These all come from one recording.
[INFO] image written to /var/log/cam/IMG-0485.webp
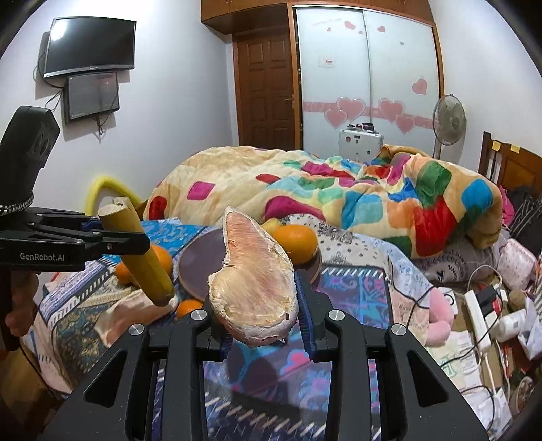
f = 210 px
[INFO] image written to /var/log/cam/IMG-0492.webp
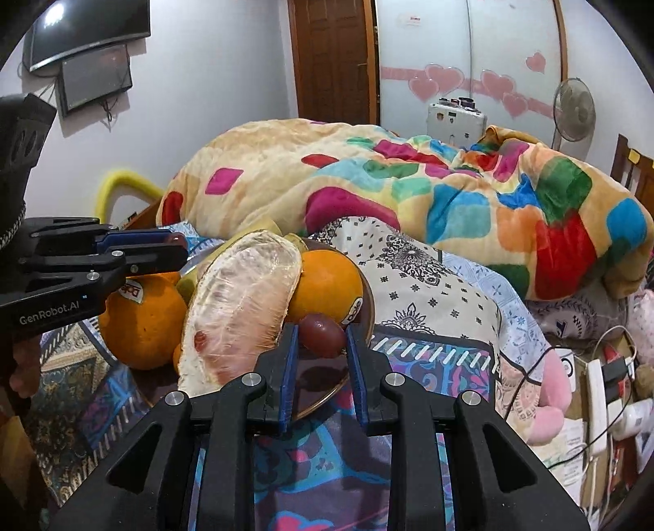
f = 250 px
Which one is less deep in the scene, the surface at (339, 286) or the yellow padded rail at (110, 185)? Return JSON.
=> {"answer": "surface at (339, 286)"}
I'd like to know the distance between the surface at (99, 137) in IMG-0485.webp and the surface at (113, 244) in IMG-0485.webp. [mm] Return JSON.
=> {"answer_mm": 1387}
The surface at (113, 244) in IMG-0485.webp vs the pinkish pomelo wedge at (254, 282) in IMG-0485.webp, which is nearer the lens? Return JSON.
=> {"answer": "pinkish pomelo wedge at (254, 282) in IMG-0485.webp"}
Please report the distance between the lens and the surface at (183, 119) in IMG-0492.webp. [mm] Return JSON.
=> {"answer_mm": 1206}
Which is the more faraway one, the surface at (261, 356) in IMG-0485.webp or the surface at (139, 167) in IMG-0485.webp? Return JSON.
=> {"answer": "surface at (139, 167) in IMG-0485.webp"}
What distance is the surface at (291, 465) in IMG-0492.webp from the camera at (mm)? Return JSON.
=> {"answer_mm": 109}
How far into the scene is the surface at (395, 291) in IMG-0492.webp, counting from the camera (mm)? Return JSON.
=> {"answer_mm": 195}
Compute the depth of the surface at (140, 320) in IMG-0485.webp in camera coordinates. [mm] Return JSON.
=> {"answer_mm": 191}
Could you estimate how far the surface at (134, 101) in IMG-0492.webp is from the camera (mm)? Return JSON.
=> {"answer_mm": 837}
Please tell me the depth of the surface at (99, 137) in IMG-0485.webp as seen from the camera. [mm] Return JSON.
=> {"answer_mm": 947}
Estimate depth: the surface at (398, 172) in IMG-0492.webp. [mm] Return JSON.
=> {"answer_mm": 509}
